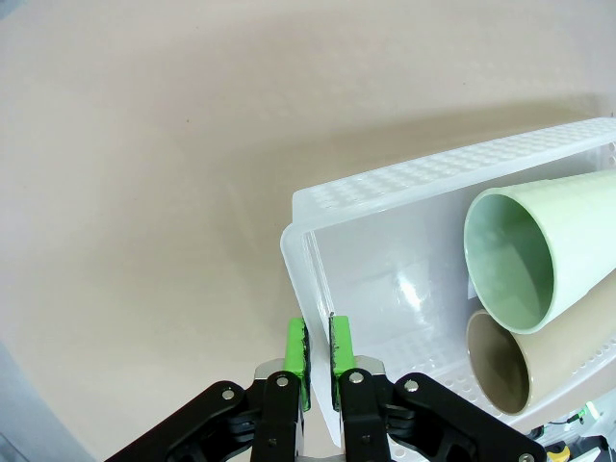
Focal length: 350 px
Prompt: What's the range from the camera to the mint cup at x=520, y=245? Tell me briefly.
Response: Measured from the camera, the mint cup at x=520, y=245 is 0.189 metres away.

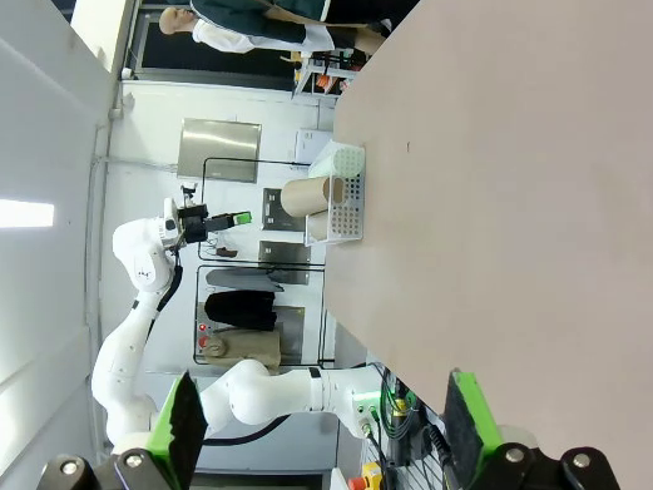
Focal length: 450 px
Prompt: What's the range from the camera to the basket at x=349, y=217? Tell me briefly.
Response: Measured from the camera, the basket at x=349, y=217 is 0.885 metres away.

